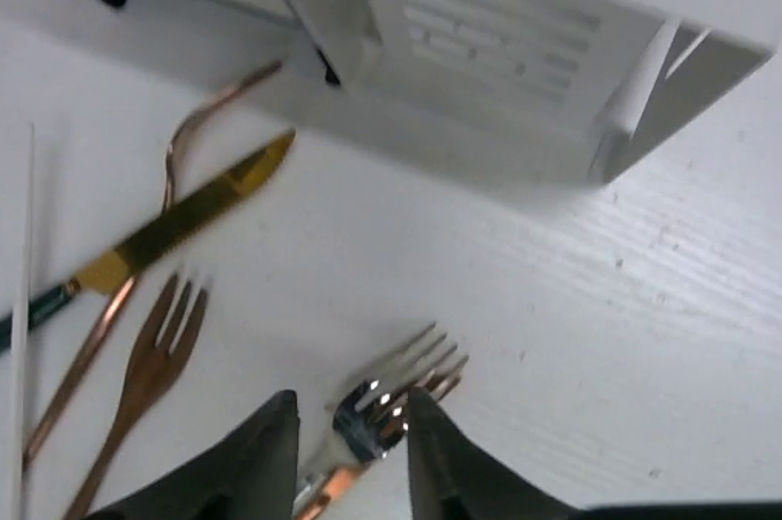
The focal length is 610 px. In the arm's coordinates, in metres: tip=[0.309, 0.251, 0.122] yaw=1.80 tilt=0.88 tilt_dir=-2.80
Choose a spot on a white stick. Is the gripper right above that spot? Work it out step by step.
White stick: pixel (20, 310)
Going straight down, the gripper lands at: (395, 370)
Error right in the picture ≈ -0.162 m
Error up in the picture ≈ 0.027 m
Picture right, in the arm's axes = (cos(yaw), sin(yaw)) = (cos(1.80), sin(1.80)) = (-0.227, 0.974)
Picture up, in the arm's axes = (-sin(yaw), cos(yaw)) = (-0.974, -0.227)
Move = error right × picture right + error up × picture up = -0.162 × (-0.227, 0.974) + 0.027 × (-0.974, -0.227) = (0.010, -0.164) m
Target = tip + move = (0.309, 0.251) + (0.010, -0.164) = (0.319, 0.087) m
Length of the move = √(0.010² + (-0.164)²) = 0.164 m
Lined up (within 0.02 m)? 0.164 ≥ 0.02, so no
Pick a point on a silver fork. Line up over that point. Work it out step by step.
Silver fork: pixel (368, 422)
Going straight down, the gripper lands at: (395, 370)
Error right in the picture ≈ -0.011 m
Error up in the picture ≈ -0.021 m
Picture right, in the arm's axes = (cos(yaw), sin(yaw)) = (cos(1.80), sin(1.80)) = (-0.227, 0.974)
Picture up, in the arm's axes = (-sin(yaw), cos(yaw)) = (-0.974, -0.227)
Move = error right × picture right + error up × picture up = -0.011 × (-0.227, 0.974) + (-0.021) × (-0.974, -0.227) = (0.023, -0.006) m
Target = tip + move = (0.309, 0.251) + (0.023, -0.006) = (0.332, 0.245) m
Length of the move = √(0.023² + (-0.006)²) = 0.024 m
Lined up before the move (within 0.02 m)? 0.024 ≥ 0.02, so no
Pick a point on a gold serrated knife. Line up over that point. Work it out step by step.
Gold serrated knife: pixel (233, 186)
Going straight down, the gripper lands at: (395, 370)
Error right in the picture ≈ -0.062 m
Error up in the picture ≈ 0.073 m
Picture right, in the arm's axes = (cos(yaw), sin(yaw)) = (cos(1.80), sin(1.80)) = (-0.227, 0.974)
Picture up, in the arm's axes = (-sin(yaw), cos(yaw)) = (-0.974, -0.227)
Move = error right × picture right + error up × picture up = -0.062 × (-0.227, 0.974) + 0.073 × (-0.974, -0.227) = (-0.057, -0.077) m
Target = tip + move = (0.309, 0.251) + (-0.057, -0.077) = (0.252, 0.174) m
Length of the move = √((-0.057)² + (-0.077)²) = 0.096 m
Lined up before the move (within 0.02 m)? 0.096 ≥ 0.02, so no
